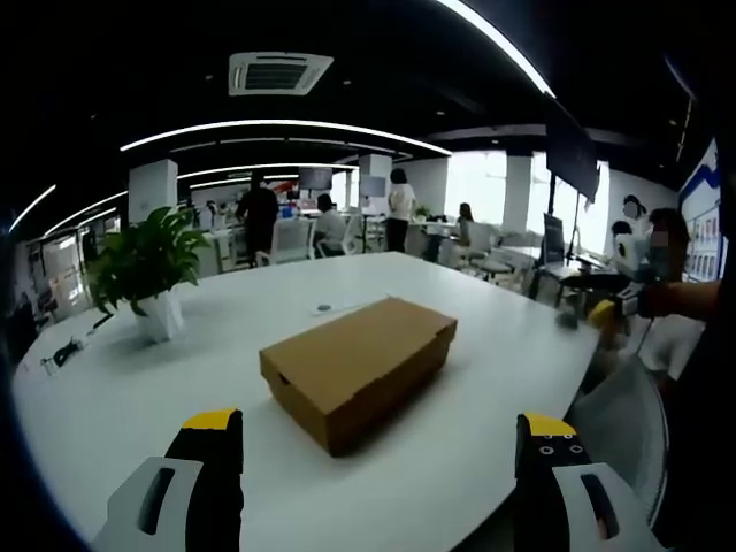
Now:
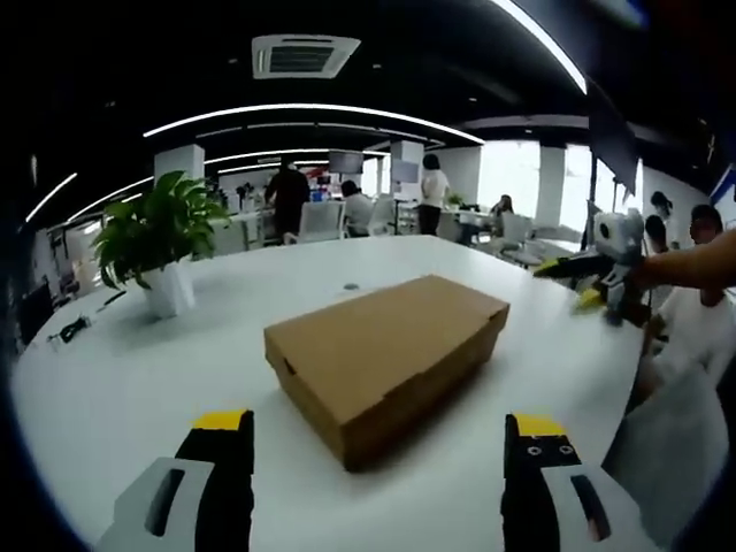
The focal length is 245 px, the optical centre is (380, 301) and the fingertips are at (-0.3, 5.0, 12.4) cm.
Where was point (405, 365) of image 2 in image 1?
[370, 371]
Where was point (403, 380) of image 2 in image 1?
[367, 383]
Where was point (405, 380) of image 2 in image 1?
[368, 383]
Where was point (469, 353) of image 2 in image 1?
[422, 361]
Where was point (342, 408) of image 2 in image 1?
[326, 402]
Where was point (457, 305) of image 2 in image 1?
[412, 323]
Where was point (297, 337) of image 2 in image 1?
[288, 356]
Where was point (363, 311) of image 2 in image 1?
[338, 331]
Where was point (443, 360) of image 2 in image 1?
[398, 367]
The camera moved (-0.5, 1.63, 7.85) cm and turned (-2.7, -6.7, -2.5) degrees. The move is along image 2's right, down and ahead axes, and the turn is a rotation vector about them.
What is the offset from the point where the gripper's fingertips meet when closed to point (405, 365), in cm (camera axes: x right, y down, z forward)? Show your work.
Same point in image 1: (370, 371)
Lens distortion: too large to triangulate
Depth by eye ~ 21.1 cm
Right of the camera ~ 2.2 cm
Down from the camera ~ 5.7 cm
Offset = (right, down, depth) - fingertips = (2.2, 5.7, 21.1) - (-0.3, 5.0, 12.4) = (2.5, 0.7, 8.7) cm
Between the fingers? no
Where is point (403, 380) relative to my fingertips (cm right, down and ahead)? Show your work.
Same point in image 1: (367, 383)
Lens distortion: too large to triangulate
Depth by eye ~ 19.5 cm
Right of the camera ~ 1.9 cm
Down from the camera ~ 6.5 cm
Offset = (right, down, depth) - fingertips = (1.9, 6.5, 19.5) - (-0.3, 5.0, 12.4) = (2.2, 1.5, 7.1) cm
Between the fingers? no
